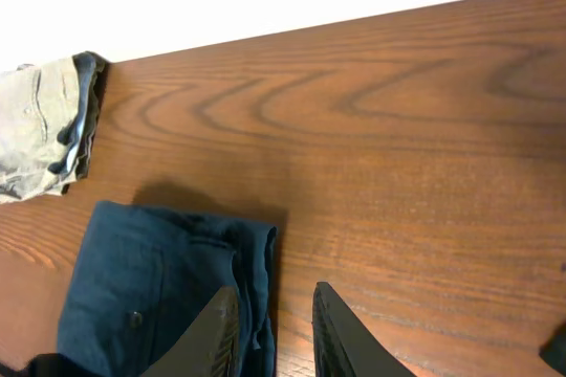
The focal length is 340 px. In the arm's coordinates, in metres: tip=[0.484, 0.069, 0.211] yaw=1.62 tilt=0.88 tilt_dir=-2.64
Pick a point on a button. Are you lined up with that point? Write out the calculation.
Button: at (134, 317)
Where the gripper would land if lowered vertically: (398, 308)
Gap right in the image ~ -0.225 m
Gap up in the image ~ -0.010 m
Image right, in the arm's axes = (cos(yaw), sin(yaw)) = (cos(1.62), sin(1.62)) = (-0.049, 0.999)
Image up, in the arm's axes = (-sin(yaw), cos(yaw)) = (-0.999, -0.049)
Move = gap right * image right + gap up * image up = -0.225 * (-0.049, 0.999) + (-0.010) * (-0.999, -0.049) = (0.021, -0.224) m
Goal = tip + move = (0.484, 0.069) + (0.021, -0.224) = (0.505, -0.155) m
Length of the move = sqrt(0.021**2 + (-0.224)**2) = 0.225 m
Lined up (within 0.02 m)? 0.225 >= 0.02, so no
